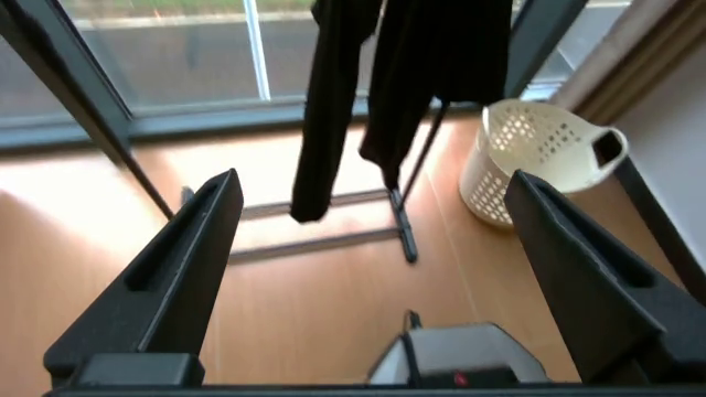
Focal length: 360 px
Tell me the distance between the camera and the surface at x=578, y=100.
Roughly 1.36 m.
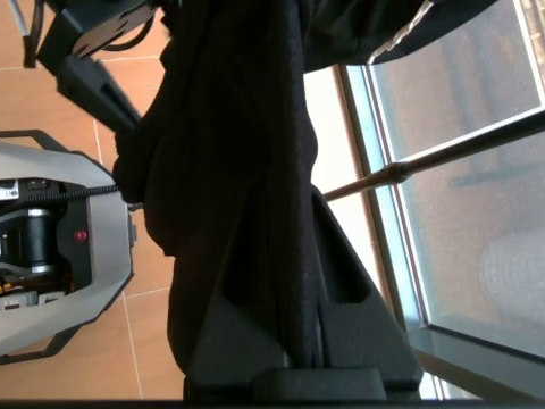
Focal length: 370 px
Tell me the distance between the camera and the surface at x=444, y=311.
Roughly 1.35 m.
